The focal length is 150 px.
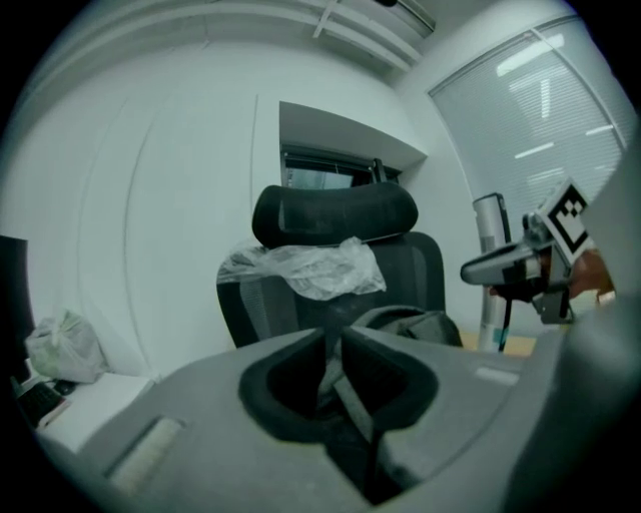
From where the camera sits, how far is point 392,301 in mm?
299

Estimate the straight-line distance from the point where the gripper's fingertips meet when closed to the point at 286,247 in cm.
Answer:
18.6

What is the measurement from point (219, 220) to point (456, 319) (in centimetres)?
155.1

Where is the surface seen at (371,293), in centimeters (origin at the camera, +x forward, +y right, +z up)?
(29.3, 9.4, -7.7)

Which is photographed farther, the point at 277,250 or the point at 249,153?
the point at 249,153

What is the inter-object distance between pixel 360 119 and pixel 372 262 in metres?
0.850

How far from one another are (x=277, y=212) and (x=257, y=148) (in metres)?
0.368

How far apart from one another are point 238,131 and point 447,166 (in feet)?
4.304

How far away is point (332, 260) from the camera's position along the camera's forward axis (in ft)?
0.972

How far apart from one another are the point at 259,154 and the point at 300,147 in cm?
45.5

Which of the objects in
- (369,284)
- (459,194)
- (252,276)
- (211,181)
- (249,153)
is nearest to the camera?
(252,276)

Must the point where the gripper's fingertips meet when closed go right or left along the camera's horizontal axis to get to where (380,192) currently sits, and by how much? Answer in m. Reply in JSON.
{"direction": "right", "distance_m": 0.123}

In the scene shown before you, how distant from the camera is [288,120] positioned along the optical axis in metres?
0.594

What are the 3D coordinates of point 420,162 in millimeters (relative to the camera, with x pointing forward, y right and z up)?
(1027, 801, 776)

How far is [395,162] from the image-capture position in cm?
105.8

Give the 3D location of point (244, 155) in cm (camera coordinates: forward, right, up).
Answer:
(42.8, -27.3, 34.2)

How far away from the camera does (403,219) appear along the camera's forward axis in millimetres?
320

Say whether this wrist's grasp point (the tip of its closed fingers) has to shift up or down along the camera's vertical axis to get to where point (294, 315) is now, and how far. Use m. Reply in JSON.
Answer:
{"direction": "down", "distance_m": 0.056}

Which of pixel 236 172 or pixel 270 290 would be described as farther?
pixel 236 172

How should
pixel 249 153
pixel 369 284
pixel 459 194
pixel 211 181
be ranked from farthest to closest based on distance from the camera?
pixel 459 194
pixel 249 153
pixel 211 181
pixel 369 284

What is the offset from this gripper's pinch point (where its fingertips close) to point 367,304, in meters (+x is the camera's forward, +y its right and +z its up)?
(0.178, 0.077, -0.044)

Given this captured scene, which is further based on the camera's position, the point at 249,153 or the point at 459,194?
the point at 459,194

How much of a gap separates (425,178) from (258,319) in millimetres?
1434

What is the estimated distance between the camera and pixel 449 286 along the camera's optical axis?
3.156ft

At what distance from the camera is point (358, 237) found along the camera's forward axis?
32.8 centimetres

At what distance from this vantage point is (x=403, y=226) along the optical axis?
0.325m

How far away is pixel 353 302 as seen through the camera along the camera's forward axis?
0.281 meters
